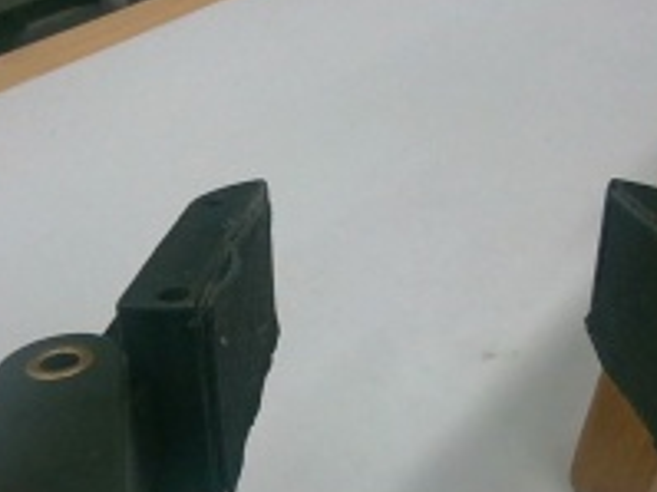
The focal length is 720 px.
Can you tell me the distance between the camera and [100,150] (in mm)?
339

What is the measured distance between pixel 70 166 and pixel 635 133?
252 millimetres

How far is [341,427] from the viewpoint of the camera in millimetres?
204

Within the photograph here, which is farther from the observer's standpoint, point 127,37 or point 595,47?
point 127,37

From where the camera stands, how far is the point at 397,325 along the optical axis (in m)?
0.234

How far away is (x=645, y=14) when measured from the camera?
417 mm

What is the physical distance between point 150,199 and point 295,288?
87 millimetres

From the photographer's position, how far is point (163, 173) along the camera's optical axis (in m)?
0.319

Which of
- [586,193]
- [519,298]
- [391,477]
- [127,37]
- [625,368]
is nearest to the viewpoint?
[625,368]

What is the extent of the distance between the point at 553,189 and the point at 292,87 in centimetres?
15.2

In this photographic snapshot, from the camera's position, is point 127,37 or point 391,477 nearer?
point 391,477

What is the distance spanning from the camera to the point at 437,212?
28.0 centimetres

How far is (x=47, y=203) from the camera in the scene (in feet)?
1.012

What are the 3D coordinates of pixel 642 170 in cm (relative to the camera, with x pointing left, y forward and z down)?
(-13.1, 29.0, -3.2)

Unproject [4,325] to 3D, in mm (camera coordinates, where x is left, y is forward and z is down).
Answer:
(109, 252, 27)

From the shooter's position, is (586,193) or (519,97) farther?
(519,97)

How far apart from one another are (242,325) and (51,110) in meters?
0.320

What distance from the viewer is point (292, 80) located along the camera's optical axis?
378 millimetres

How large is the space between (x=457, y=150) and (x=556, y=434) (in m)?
0.152

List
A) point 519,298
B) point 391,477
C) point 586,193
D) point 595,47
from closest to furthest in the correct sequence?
point 391,477 → point 519,298 → point 586,193 → point 595,47

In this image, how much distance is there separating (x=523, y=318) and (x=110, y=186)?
183 mm

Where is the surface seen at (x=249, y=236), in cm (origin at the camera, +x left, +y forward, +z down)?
(1.0, 9.8, -0.1)

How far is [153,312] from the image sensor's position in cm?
7.7
